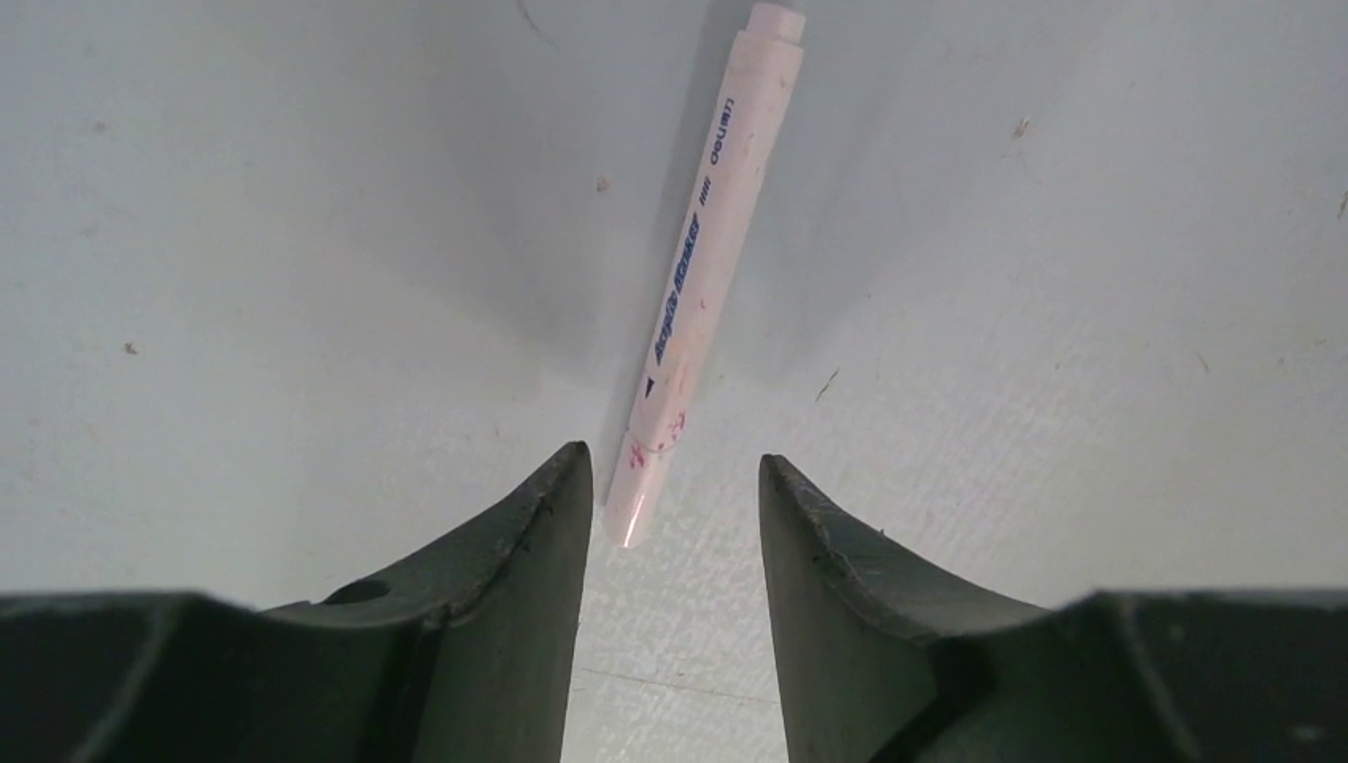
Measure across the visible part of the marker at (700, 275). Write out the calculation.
True span ≈ 1.2 cm
Edge pixels: (672, 267), (728, 284)
Apparent span = √((728 − 672)² + (284 − 267)²) = 59 px
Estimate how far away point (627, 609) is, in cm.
19.4
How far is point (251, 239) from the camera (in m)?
0.14
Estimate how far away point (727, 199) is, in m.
0.14
